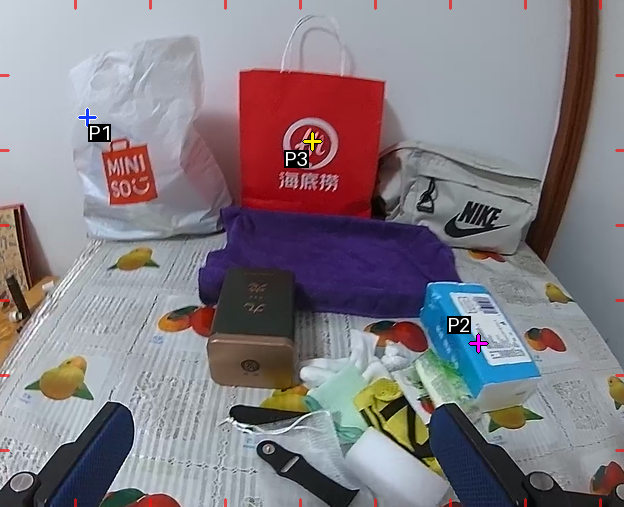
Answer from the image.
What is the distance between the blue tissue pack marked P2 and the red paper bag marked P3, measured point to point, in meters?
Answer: approximately 0.385 m
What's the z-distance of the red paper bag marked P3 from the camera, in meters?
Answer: approximately 0.546 m
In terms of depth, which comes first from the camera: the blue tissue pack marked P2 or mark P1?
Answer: the blue tissue pack marked P2
